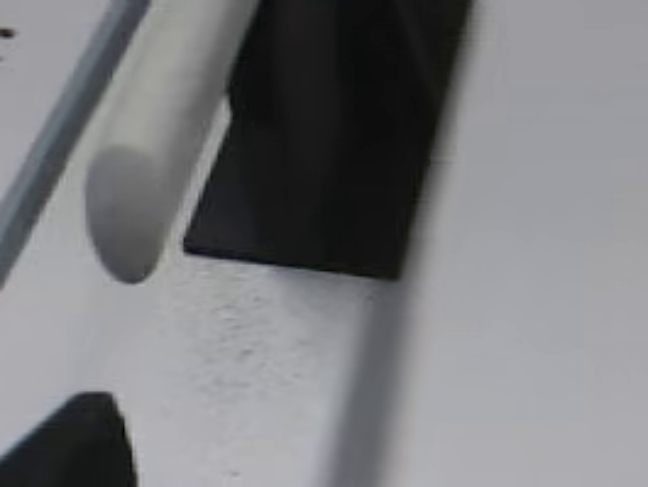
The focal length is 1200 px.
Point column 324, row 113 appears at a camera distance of 0.400 meters.
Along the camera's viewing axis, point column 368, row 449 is 0.378 meters out.
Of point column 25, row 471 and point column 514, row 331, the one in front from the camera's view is point column 25, row 471.
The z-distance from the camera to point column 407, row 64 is 0.440 meters.
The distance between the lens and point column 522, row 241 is 0.419 meters.
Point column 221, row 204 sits 0.437 meters from the camera.
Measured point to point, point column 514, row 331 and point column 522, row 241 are 0.038 meters apart.
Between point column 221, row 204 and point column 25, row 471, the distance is 0.337 meters.
